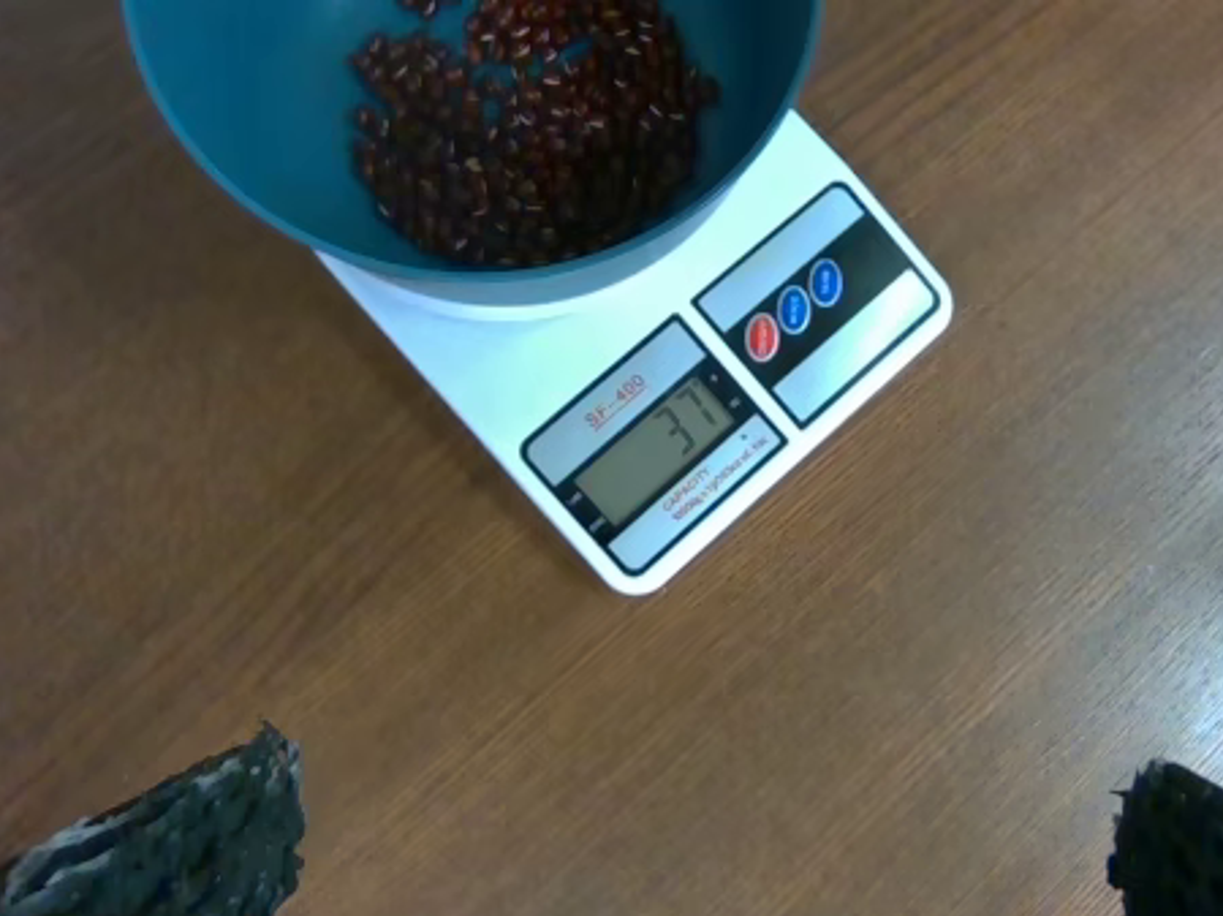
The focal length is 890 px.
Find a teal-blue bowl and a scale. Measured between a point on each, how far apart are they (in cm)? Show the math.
Teal-blue bowl: pixel (243, 58), depth ≈ 24.0 cm
Scale: pixel (648, 398), depth ≈ 28.5 cm
Gap across the image ≈ 13.9 cm
Depth gap = 28.5 - 24.0 = 4.5 cm
Total distance = √(gap across the image² + depth gap²) = √(13.9² + 4.5²) = 14.6 cm
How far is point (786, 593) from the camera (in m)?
0.300
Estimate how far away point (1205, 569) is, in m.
0.312
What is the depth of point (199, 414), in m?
0.295
